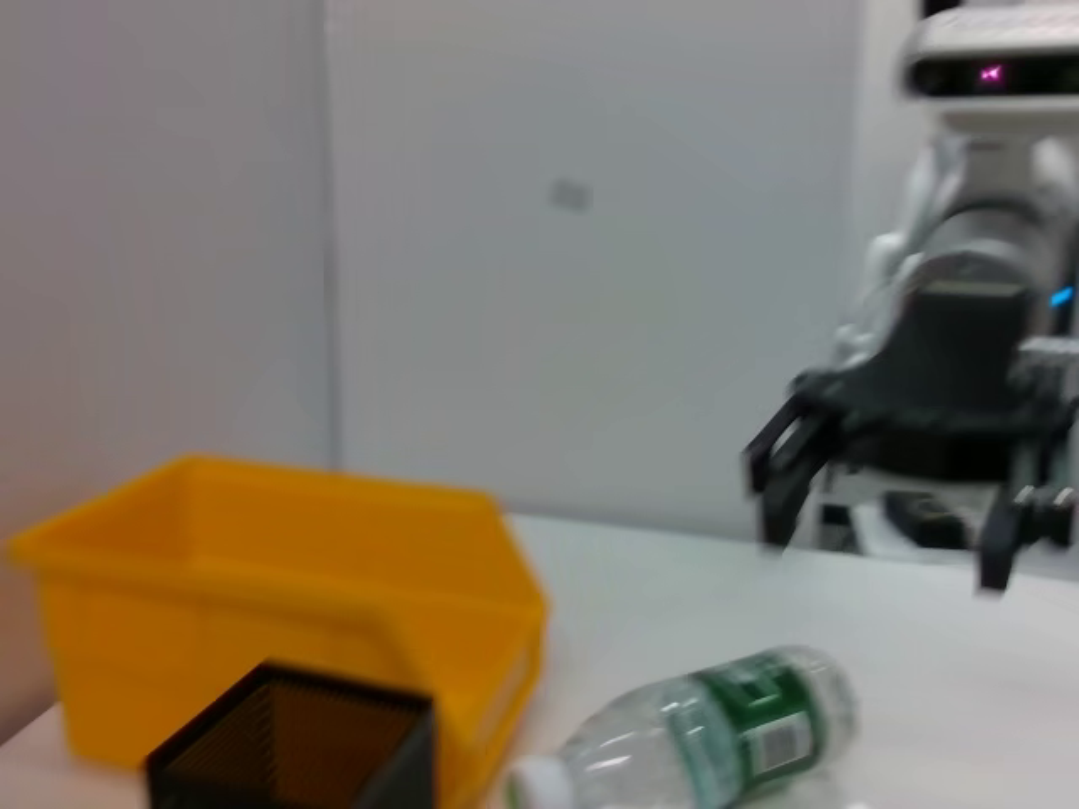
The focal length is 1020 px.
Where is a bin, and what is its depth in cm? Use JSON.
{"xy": [147, 627], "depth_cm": 45.3}
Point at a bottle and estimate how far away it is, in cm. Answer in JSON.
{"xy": [702, 740], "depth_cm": 45.4}
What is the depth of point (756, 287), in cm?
77.9
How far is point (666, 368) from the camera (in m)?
0.809
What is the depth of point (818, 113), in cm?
74.0
